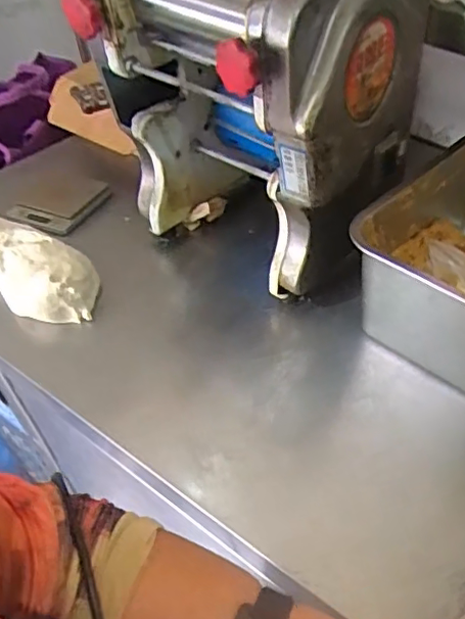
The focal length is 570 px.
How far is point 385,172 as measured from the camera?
0.81 m

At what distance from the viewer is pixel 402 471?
1.866 ft

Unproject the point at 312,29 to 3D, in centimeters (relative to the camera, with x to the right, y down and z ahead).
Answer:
(7.7, -25.0, 55.9)

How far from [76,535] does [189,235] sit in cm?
64.1

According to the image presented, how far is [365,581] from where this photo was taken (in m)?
0.49

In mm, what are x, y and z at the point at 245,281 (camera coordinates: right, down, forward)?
(23, -35, 817)

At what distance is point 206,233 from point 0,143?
1.421 feet

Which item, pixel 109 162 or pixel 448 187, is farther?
pixel 109 162

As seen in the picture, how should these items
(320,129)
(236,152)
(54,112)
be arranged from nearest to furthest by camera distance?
(320,129) < (236,152) < (54,112)

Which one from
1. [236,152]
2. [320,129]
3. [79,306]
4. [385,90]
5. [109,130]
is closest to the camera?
[320,129]

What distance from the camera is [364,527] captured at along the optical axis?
0.53m

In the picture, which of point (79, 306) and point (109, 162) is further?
point (109, 162)

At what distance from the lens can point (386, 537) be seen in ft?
1.71

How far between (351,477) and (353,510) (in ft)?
0.12

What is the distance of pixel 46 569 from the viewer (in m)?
0.29

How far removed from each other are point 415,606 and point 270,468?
0.20 meters

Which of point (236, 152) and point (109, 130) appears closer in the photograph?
point (236, 152)

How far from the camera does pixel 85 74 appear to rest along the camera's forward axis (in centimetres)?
101.6

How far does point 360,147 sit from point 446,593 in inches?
19.06

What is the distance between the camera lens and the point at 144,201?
2.859ft

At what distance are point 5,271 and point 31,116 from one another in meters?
0.47

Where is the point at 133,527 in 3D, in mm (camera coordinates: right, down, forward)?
(-57, 129, 332)

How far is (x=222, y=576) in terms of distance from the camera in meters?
0.32
